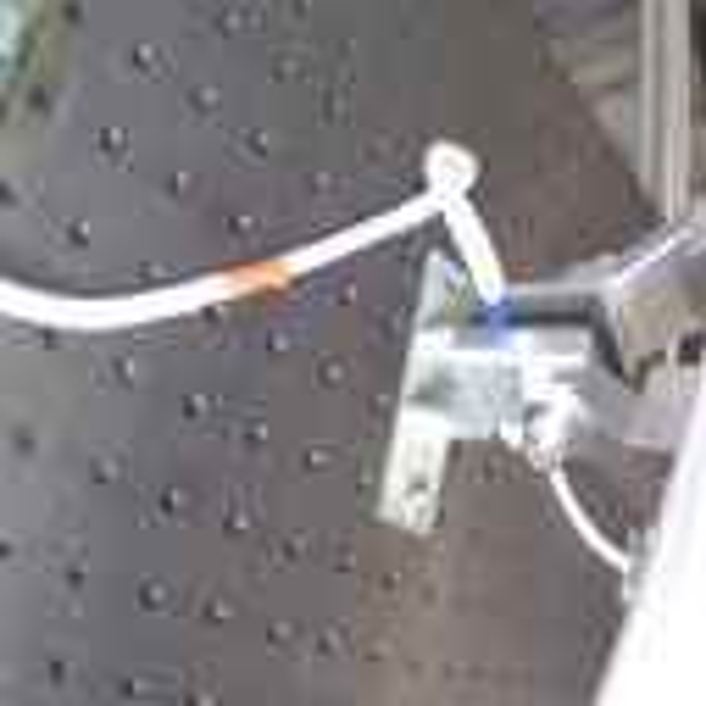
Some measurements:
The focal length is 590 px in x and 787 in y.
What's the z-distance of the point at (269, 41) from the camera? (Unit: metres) About 0.209 metres
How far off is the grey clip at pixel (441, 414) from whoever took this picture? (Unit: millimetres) About 242 millimetres
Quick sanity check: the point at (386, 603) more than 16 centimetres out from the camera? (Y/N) Y
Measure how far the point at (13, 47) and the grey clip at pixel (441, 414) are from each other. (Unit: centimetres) About 18.6 centimetres
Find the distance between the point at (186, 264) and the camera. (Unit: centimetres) About 19.0 centimetres
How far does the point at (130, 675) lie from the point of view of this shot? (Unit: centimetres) About 17.6 centimetres
